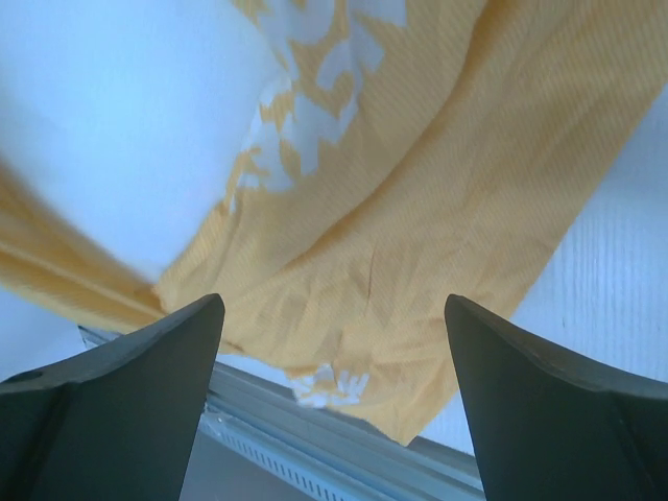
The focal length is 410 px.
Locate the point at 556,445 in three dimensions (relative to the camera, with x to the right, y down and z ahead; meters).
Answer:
(0.042, 0.035, 0.074)

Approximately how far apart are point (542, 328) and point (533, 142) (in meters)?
0.11

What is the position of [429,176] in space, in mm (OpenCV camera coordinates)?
(51, -41, 210)

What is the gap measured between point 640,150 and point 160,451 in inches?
8.69

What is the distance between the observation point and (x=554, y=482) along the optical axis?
76mm

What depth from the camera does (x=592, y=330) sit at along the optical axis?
218mm

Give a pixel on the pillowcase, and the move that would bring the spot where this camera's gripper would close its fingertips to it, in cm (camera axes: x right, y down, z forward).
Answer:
[438, 188], offset (5.8, -5.3, 6.4)

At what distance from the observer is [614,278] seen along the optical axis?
0.20 metres

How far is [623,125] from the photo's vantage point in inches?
7.00

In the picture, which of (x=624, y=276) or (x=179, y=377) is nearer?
(x=179, y=377)

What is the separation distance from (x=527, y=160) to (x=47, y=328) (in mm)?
873

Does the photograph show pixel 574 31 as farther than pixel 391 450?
No

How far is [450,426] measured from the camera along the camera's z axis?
1.000 feet

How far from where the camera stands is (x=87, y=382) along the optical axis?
0.233ft

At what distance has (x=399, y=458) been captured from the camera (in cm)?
35.6

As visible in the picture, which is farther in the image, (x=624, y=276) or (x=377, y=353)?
(x=377, y=353)

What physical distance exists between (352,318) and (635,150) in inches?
7.26

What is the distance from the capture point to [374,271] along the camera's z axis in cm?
25.7
